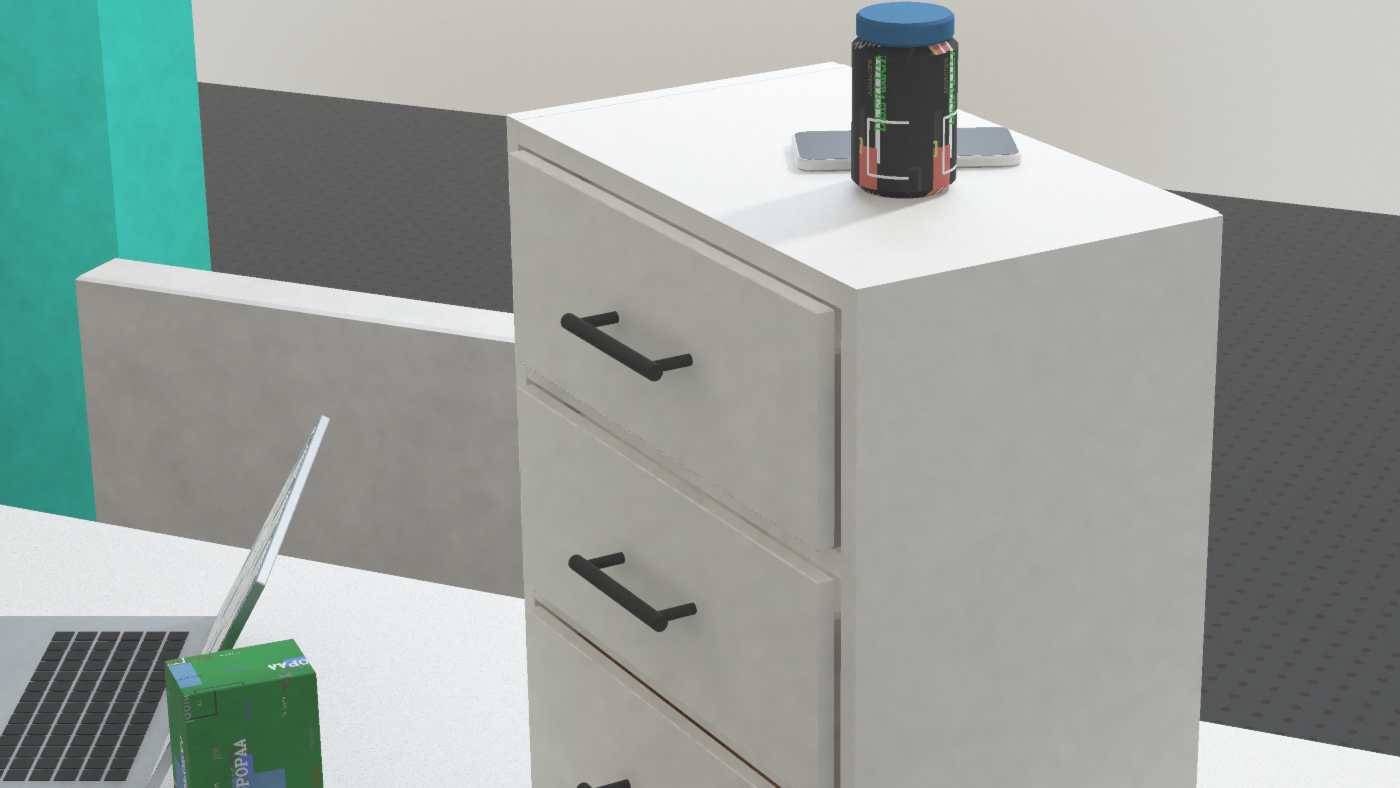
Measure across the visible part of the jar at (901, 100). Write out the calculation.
True size ≈ 6.5 cm
Edges: (851, 100), (957, 100)
Apparent size = 957 - 851 = 106 px
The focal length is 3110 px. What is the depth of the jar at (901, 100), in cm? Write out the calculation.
Distance from the camera = focal length * true size / apparent size = 3110 * 6.5 / 106 = 190.7 cm
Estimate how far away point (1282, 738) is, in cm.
238.8
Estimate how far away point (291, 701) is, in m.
2.165
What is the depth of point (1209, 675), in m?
4.407
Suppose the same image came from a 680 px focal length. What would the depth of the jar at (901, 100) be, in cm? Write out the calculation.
Distance from the camera = focal length * true size / apparent size = 680 * 6.5 / 106 = 41.7 cm
